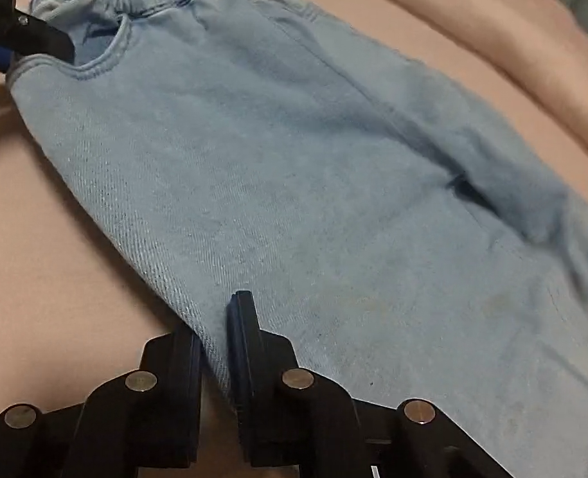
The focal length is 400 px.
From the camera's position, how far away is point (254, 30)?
0.188 m

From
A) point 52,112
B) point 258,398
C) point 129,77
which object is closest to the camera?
point 258,398

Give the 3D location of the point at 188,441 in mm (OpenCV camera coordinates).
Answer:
(-17, 37, 62)

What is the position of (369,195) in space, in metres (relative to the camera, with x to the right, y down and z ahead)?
(0.032, -0.018, 0.166)

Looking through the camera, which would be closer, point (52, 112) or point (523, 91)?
point (52, 112)

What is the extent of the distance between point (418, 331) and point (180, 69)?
6.18 inches

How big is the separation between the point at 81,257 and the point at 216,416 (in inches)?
2.84

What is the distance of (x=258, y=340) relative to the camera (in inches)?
3.58

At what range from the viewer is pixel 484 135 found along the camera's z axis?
7.91 inches

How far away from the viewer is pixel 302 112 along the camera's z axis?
17.9cm

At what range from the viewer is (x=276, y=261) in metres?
0.137

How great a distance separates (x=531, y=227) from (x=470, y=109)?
0.264ft

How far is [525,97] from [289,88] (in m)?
0.345

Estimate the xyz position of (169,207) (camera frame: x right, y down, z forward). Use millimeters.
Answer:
(-43, -11, 132)

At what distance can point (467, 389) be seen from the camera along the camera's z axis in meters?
0.133

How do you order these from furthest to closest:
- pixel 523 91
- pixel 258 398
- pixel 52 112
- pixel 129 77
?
pixel 523 91, pixel 129 77, pixel 52 112, pixel 258 398

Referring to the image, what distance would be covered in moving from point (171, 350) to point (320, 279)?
66 millimetres

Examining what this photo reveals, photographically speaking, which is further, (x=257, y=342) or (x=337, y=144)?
(x=337, y=144)

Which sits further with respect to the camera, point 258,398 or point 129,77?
point 129,77

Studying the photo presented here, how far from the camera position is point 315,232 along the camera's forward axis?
0.148 m

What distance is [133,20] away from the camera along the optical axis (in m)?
0.176

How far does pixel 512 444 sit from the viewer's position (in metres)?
0.125

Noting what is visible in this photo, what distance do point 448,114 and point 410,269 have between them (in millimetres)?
108
